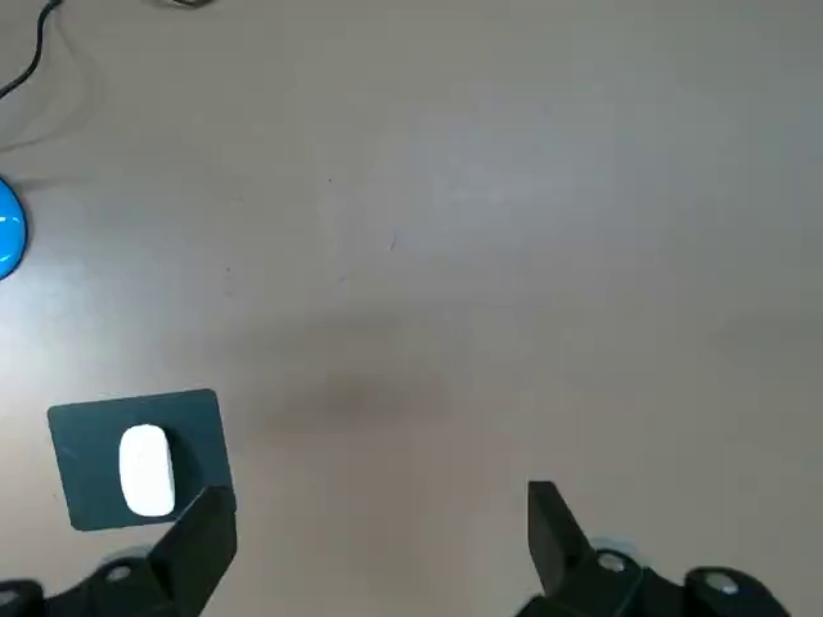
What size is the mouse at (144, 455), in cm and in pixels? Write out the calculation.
Real span ≈ 11.0 cm
Edges: (142, 424), (150, 515)
Span in pixels = √((150 − 142)² + (515 − 424)²) = 91 px
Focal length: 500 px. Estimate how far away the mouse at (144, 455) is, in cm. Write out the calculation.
Distance = focal length × real span / span in pixels = 500 × 11.0 / 91 = 60.4 cm
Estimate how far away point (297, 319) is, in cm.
58.1
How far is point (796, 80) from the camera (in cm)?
53.9
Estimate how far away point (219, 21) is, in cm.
53.5
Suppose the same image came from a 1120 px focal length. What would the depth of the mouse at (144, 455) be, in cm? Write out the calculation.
Distance = focal length × real span / span in pixels = 1120 × 11.0 / 91 = 135.4 cm
